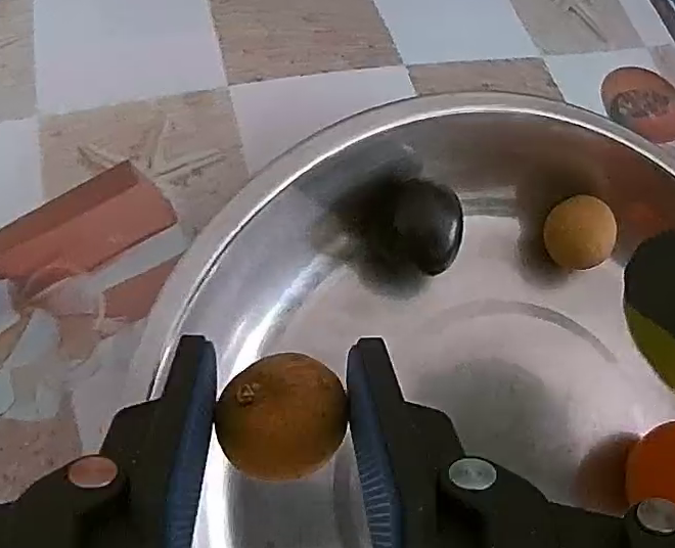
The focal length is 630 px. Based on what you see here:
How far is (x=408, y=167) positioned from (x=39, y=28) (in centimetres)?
14.2

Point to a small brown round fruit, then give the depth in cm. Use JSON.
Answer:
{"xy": [281, 415], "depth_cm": 11.1}

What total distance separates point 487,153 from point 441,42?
63 mm

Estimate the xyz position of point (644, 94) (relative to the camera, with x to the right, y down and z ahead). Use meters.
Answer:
(0.141, -0.076, 0.252)

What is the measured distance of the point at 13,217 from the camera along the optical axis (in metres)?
0.177

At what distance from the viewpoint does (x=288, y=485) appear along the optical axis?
0.569ft

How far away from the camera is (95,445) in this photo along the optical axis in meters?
0.166

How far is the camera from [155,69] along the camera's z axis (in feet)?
0.666

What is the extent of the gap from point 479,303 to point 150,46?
0.474 feet

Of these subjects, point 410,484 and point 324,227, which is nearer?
point 410,484

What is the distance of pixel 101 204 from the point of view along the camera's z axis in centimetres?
18.6

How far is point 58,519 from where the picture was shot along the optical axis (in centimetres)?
6.8

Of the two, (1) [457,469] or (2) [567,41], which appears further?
(2) [567,41]

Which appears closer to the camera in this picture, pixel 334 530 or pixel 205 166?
pixel 334 530

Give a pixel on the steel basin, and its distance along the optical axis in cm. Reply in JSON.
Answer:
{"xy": [264, 206], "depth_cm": 16.4}

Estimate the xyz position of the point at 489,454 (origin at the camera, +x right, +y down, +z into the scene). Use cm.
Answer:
(4.8, 5.8, 19.0)

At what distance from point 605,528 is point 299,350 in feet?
0.394

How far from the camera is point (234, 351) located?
17.3cm

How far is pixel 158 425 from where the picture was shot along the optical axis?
90 mm
